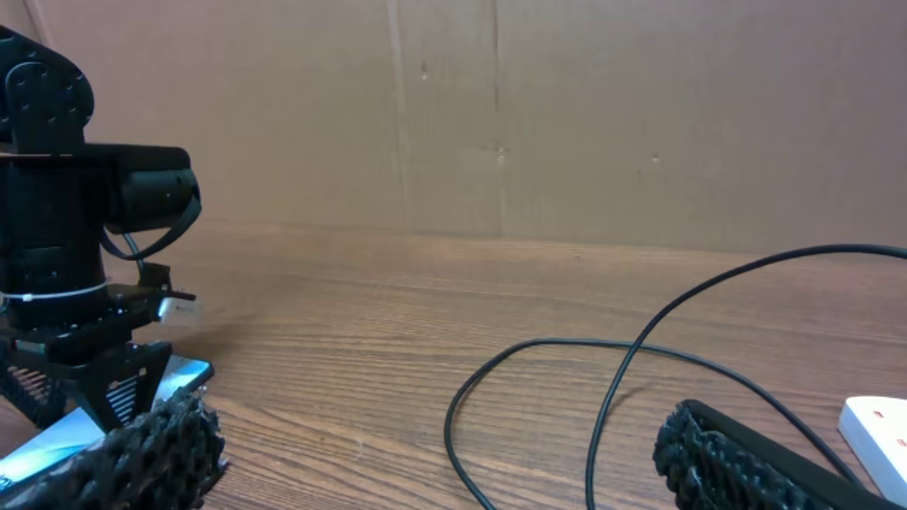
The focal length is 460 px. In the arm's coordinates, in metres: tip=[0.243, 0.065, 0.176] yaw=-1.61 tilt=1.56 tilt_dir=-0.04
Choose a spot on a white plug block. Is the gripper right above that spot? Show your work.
White plug block: at (873, 415)
Spot straight below the gripper: below the image
Error right in the image: about 0.256 m
Error up in the image: about 0.145 m
Image right, in the arm's axes = (cos(yaw), sin(yaw)) = (cos(-1.61), sin(-1.61)) = (-0.039, -0.999)
Image up, in the arm's axes = (-sin(yaw), cos(yaw)) = (0.999, -0.039)
Move = error right * image right + error up * image up = 0.256 * (-0.039, -0.999) + 0.145 * (0.999, -0.039) = (0.135, -0.261) m
New position = tip + move = (0.243, 0.065) + (0.135, -0.261) = (0.378, -0.196) m
Length of the move = sqrt(0.135^2 + (-0.261)^2) = 0.294 m
Lined up (within 0.02 m)? 0.294 >= 0.02, so no
